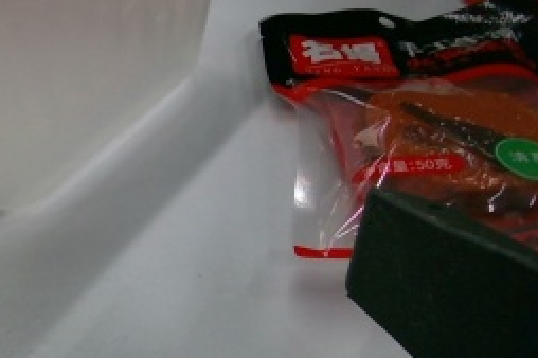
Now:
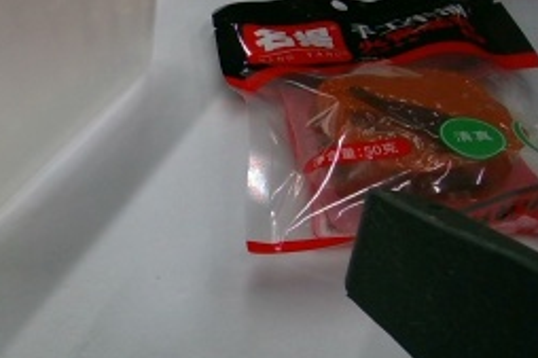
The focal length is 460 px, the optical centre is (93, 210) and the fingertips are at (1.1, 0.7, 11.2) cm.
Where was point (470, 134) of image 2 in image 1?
[526, 155]
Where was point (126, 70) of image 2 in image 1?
[174, 72]
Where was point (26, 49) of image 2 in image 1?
[89, 42]
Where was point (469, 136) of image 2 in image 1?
[525, 157]
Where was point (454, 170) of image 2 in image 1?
[508, 189]
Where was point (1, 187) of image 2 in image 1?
[46, 176]
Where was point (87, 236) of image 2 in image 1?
[130, 230]
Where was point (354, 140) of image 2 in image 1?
[406, 154]
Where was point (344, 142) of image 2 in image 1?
[394, 156]
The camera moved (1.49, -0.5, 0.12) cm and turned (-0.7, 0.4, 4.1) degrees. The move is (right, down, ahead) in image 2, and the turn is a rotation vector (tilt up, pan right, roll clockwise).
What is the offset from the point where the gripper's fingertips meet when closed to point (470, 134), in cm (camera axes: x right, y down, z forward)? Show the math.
Same point in image 1: (526, 155)
Lens distortion: small
Corrected for the turn = (526, 155) rotated by (0.7, -0.4, -4.1) degrees = (516, 119)
Parallax in x = 516 - 470 = 46 px
Pixels from centre = 516 - 93 = 423 px
Depth = (focal length * move right - pixels from centre * move ahead) / parallax = (460 * 1.49 - 423 * 0.12) / 46 = (685.4 - 50.76) / 46 = 634.64 / 46 = 13.8 cm
Right of the camera ~ 11.5 cm
Down from the camera ~ -2.3 cm
Offset = (right, down, depth) - fingertips = (11.5, -2.3, 13.8) - (1.1, 0.7, 11.2) = (10.4, -3.0, 2.6) cm
Is that point where the fingertips would close? no
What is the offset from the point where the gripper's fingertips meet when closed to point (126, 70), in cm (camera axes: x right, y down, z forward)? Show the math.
Same point in image 1: (174, 72)
Lens distortion: small
Corrected for the turn = (174, 72) rotated by (0.7, -0.4, -4.1) degrees = (161, 61)
Parallax in x = 161 - 126 = 35 px
Pixels from centre = 161 - 93 = 68 px
Depth = (focal length * move right - pixels from centre * move ahead) / parallax = (460 * 1.49 - 68 * 0.12) / 35 = (685.4 - 8.16) / 35 = 677.24 / 35 = 19.3 cm
Right of the camera = (x - centre x) * depth / focal length = (126 - 93) * 19.3 / 460 = 1.4 cm
Down from the camera = (y - centre y) * depth / focal length = (70 - 210) * 19.3 / 460 = -5.9 cm
Offset = (right, down, depth) - fingertips = (1.4, -5.9, 19.3) - (1.1, 0.7, 11.2) = (0.3, -6.6, 8.1) cm
Is that point where the fingertips would close? no
